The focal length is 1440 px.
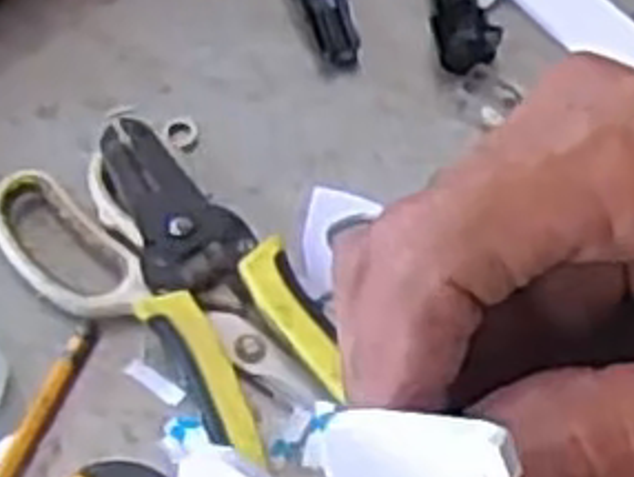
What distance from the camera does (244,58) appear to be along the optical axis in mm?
611

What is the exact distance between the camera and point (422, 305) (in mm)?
227

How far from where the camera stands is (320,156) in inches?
22.99

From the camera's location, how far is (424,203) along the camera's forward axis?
0.751 feet

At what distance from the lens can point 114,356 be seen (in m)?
0.541

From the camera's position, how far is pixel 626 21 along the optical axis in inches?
23.89

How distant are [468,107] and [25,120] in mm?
182

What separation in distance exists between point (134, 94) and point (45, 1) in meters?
0.068

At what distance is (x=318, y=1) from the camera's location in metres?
0.619

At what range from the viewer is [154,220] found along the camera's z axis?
21.55 inches

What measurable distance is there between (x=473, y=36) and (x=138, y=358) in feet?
0.629

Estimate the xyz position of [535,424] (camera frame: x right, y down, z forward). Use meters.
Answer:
(0.036, 0.030, 0.233)

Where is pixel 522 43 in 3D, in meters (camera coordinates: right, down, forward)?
(0.088, -0.083, 0.607)

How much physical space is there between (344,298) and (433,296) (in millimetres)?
28

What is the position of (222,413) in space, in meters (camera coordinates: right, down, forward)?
(-0.033, 0.063, 0.522)

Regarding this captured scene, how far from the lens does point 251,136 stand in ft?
1.931
